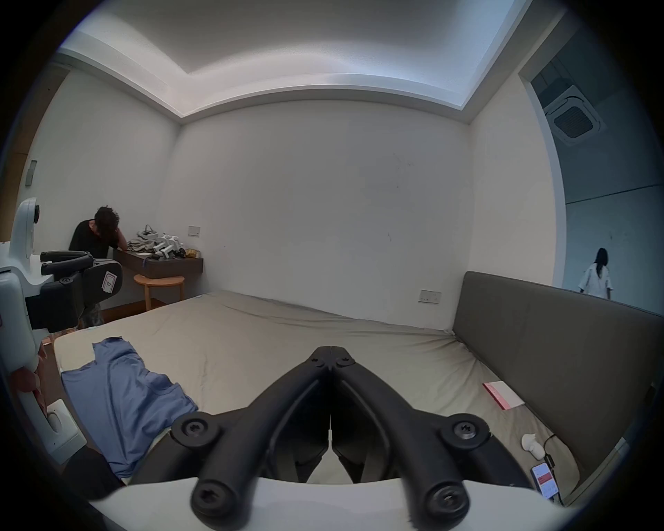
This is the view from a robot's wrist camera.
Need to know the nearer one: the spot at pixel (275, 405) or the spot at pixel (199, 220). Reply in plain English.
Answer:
Between the spot at pixel (275, 405) and the spot at pixel (199, 220), the one more in the foreground is the spot at pixel (275, 405).
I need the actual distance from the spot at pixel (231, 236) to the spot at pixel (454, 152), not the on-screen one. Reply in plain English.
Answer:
The distance separating the spot at pixel (231, 236) and the spot at pixel (454, 152) is roughly 2.08 meters.
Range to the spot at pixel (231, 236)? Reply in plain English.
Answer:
From the look of it, the spot at pixel (231, 236) is 1.57 meters from the camera.
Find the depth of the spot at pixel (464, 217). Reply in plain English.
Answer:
The picture puts the spot at pixel (464, 217) at a depth of 1.31 meters.
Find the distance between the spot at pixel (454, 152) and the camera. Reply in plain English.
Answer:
The z-distance from the camera to the spot at pixel (454, 152) is 1.28 meters.
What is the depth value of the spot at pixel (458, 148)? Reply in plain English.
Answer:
Measured from the camera, the spot at pixel (458, 148) is 1.27 meters away.
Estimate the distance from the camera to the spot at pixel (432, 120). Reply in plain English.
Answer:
The distance between the lens and the spot at pixel (432, 120) is 1.28 meters.
